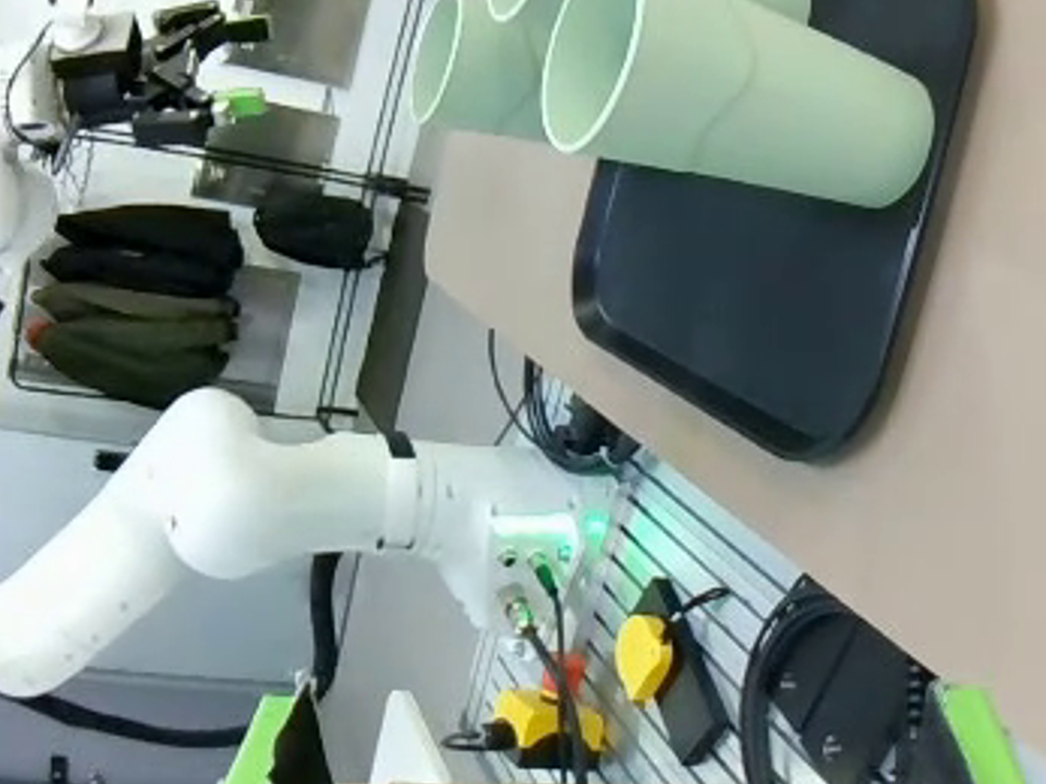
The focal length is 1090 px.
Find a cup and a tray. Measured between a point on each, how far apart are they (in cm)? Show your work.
Cup: pixel (673, 73), depth: about 39.6 cm
Tray: pixel (761, 303), depth: about 57.5 cm
Difference across the image: about 9.1 cm
Depth difference = 57.5 - 39.6 = 17.9 cm
Total distance = sqrt(difference across the image^2 + depth difference^2) = sqrt(9.1^2 + 17.9^2) = 20.1 cm
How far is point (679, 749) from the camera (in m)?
0.820
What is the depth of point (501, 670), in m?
1.110
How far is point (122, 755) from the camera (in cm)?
486.8
